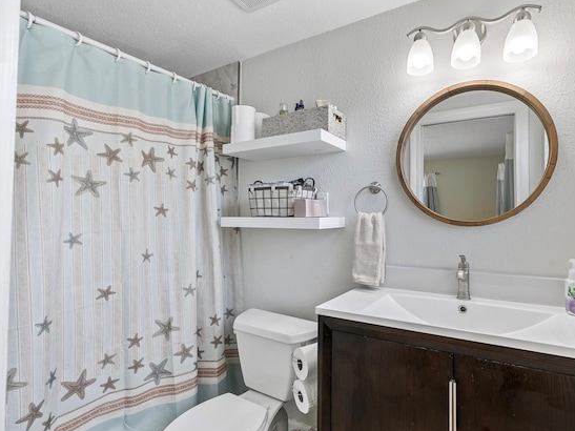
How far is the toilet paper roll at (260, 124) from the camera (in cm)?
173.4
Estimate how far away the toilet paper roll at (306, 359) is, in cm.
132.2
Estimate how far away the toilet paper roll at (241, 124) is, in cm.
169.6
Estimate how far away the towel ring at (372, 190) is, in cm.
151.0
